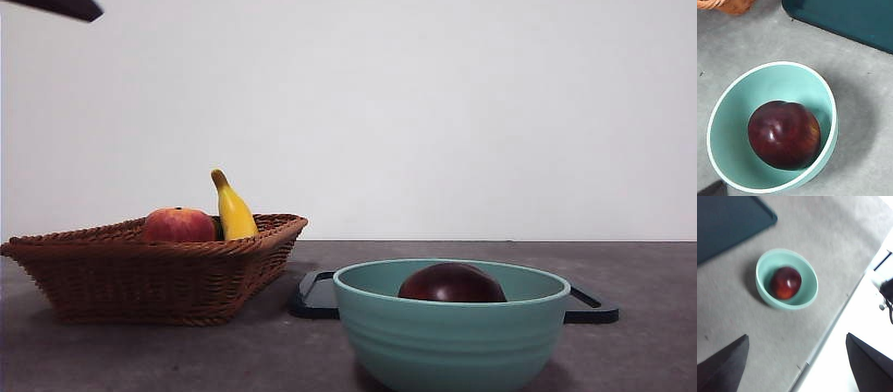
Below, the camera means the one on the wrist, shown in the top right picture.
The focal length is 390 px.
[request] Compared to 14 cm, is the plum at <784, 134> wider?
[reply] No
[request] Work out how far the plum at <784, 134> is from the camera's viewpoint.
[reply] 33 cm or so.
